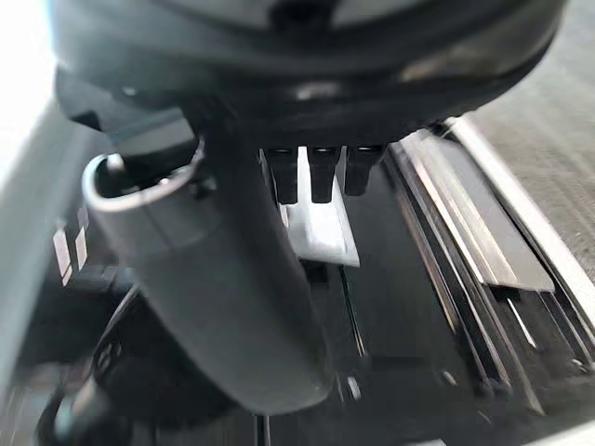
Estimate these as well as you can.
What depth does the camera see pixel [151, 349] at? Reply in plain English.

Pixel [151, 349] lies at roughly 12.8 cm from the camera.

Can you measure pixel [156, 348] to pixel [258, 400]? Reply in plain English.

Straight-line distance, pixel [156, 348] to pixel [258, 400]: 8.0 cm.

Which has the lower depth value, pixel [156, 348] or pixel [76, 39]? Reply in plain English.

Of pixel [156, 348] and pixel [76, 39], the lower depth value goes to pixel [76, 39].

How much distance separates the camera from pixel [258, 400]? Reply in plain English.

The depth at pixel [258, 400] is 7.2 cm.

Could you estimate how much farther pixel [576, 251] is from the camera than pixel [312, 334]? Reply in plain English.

The additional distance from the camera to pixel [576, 251], beyond pixel [312, 334], is 38.6 cm.

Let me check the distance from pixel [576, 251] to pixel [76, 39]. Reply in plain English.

Measured in 3D, the distance from pixel [576, 251] to pixel [76, 39] is 65.6 cm.

